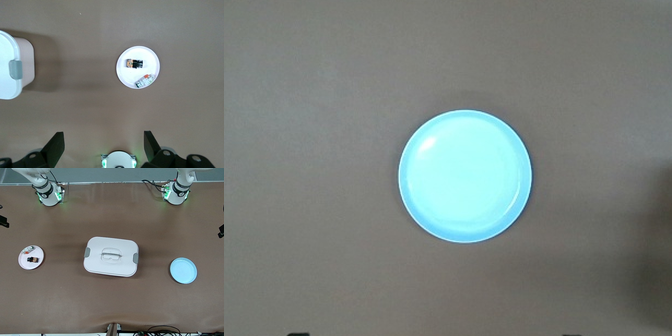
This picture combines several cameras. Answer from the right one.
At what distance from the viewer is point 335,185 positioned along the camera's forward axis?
617mm

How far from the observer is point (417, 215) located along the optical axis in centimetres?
60.1

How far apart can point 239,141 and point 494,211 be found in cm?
37.9

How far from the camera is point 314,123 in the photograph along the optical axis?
616 mm

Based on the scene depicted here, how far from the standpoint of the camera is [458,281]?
614 millimetres

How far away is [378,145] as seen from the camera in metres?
0.613

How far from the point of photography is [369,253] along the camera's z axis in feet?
2.026

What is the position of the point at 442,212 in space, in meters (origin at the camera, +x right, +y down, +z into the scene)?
(-0.007, 0.066, 0.608)

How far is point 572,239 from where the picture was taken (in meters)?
0.607

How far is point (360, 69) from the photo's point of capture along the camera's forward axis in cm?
61.2

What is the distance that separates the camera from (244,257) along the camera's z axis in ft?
2.046

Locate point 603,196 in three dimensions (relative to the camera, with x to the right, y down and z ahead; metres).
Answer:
(0.226, 0.042, 0.604)

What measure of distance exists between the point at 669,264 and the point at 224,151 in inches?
26.43

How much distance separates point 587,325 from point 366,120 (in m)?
0.443

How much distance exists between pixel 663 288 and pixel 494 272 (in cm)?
25.4

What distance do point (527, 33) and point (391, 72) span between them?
7.78 inches

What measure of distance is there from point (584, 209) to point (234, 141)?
0.514 meters

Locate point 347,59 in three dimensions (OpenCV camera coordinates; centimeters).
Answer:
(-14.2, -15.2, 61.2)
